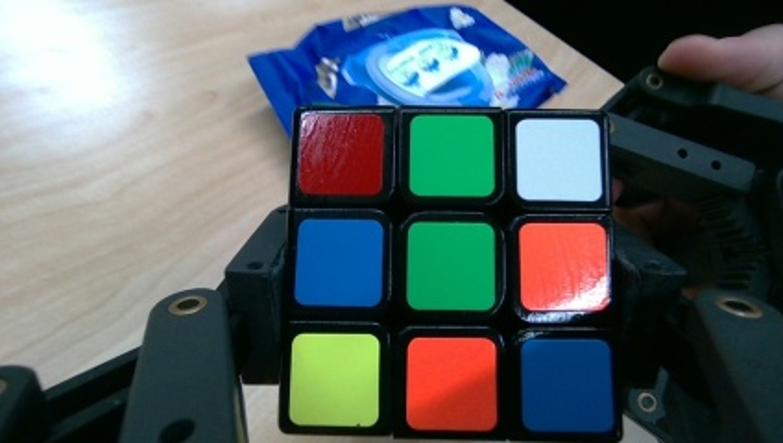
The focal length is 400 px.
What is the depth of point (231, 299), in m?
0.075
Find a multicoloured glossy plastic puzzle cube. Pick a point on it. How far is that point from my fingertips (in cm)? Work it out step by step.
Where the fingertips would meet: pixel (426, 228), depth ≈ 11.2 cm
Multicoloured glossy plastic puzzle cube: pixel (449, 309), depth ≈ 7.4 cm
Ahead = object depth − fingertip depth = 7.4 − 11.2 = -3.8 cm
Right of the fingertips ≈ 0.1 cm
Down from the fingertips ≈ 1.4 cm
Total distance = √(ahead² + right² + down²) = √((-3.8)² + 0.1² + 1.4²) = 4.1 cm
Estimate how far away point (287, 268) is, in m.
0.078
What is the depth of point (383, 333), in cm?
7.4
